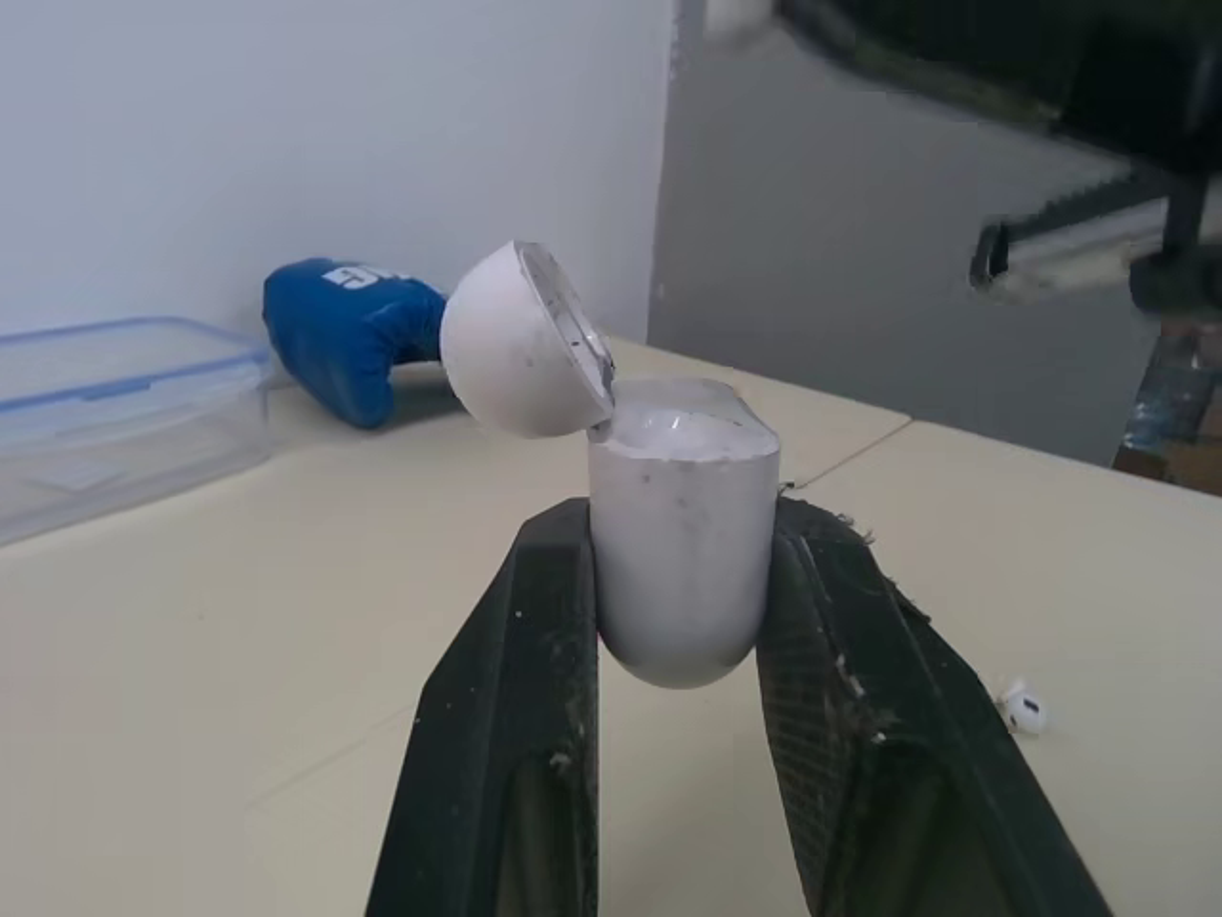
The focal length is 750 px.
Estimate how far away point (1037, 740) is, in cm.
28.0
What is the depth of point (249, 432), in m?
0.470
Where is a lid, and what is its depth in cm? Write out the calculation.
Pixel: (527, 362)
Edge pixels: (473, 270), (568, 432)
Apparent span = √((568 - 473)² + (432 - 270)²) = 188 px
Real span ≈ 1.9 cm
Depth = focal length × real span / apparent span = 750 × 1.9 / 188 = 7.6 cm
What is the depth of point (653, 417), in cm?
7.7
